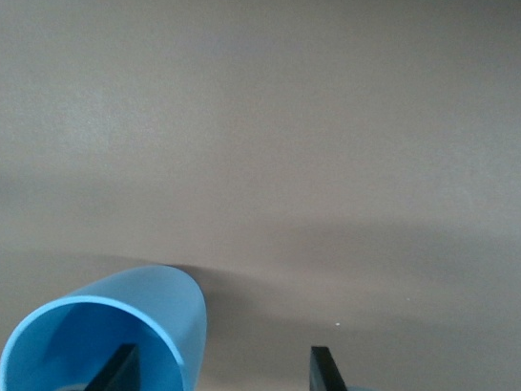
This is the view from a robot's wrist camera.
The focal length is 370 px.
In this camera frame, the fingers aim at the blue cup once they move up.
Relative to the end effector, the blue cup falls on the left.
